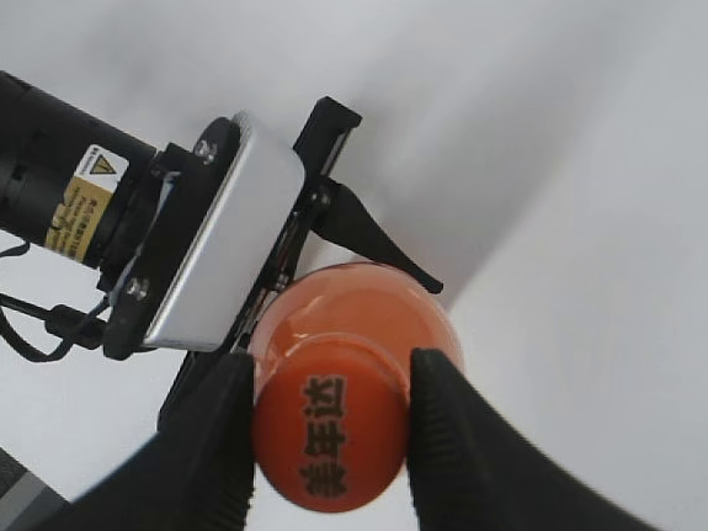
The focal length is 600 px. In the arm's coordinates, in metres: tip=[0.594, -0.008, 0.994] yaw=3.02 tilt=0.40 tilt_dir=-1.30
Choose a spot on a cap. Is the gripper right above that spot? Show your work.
Cap: pixel (331, 431)
Where the gripper would land: (334, 400)
Gap right in the picture ≈ 0.001 m
Gap up in the picture ≈ -0.003 m
Picture right, in the arm's axes = (cos(yaw), sin(yaw)) = (cos(3.02), sin(3.02)) = (-0.993, 0.121)
Picture up, in the arm's axes = (-sin(yaw), cos(yaw)) = (-0.121, -0.993)
Move = gap right · picture right + gap up · picture up = 0.001 · (-0.993, 0.121) + (-0.003) · (-0.121, -0.993) = (-0.001, 0.003) m
Goal = tip + move = (0.594, -0.008) + (-0.001, 0.003) = (0.593, -0.005) m
Length of the move = √((-0.001)² + 0.003²) = 0.003 m
Lined up (within 0.02 m)? 0.003 < 0.02, so yes
